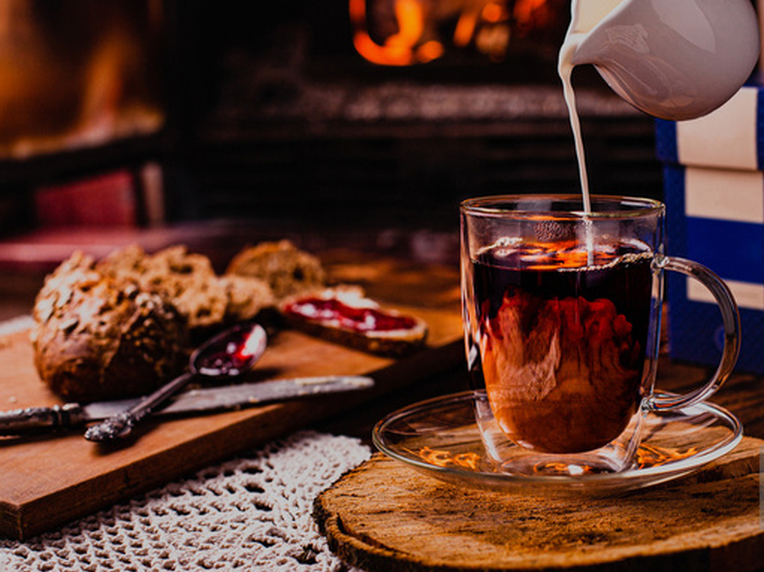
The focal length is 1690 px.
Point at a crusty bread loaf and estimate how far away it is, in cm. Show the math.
Pixel: (103, 335)
Edge pixels: (33, 309), (184, 365)
Size in the image = sqrt((184 - 33)**2 + (365 - 309)**2) = 161 px
Actual size ~ 7.2 cm
Depth = focal length * actual size / size in the image = 1690 * 7.2 / 161 = 75.6 cm
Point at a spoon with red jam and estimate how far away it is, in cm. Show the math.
Pixel: (201, 365)
Edge pixels: (88, 439), (263, 330)
Size in the image = sqrt((263 - 88)**2 + (439 - 330)**2) = 206 px
Actual size ~ 9.6 cm
Depth = focal length * actual size / size in the image = 1690 * 9.6 / 206 = 78.8 cm
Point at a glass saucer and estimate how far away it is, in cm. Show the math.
Pixel: (473, 466)
Edge pixels: (374, 442), (733, 448)
Size in the image = sqrt((733 - 374)**2 + (448 - 442)**2) = 359 px
Actual size ~ 14.4 cm
Depth = focal length * actual size / size in the image = 1690 * 14.4 / 359 = 67.8 cm
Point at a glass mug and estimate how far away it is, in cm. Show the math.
Pixel: (571, 327)
Edge pixels: (565, 196), (577, 474)
Size in the image = sqrt((577 - 565)**2 + (474 - 196)**2) = 278 px
Actual size ~ 11.0 cm
Depth = focal length * actual size / size in the image = 1690 * 11.0 / 278 = 66.9 cm
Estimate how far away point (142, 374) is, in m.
0.758
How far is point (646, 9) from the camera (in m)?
0.638
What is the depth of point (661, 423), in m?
0.704
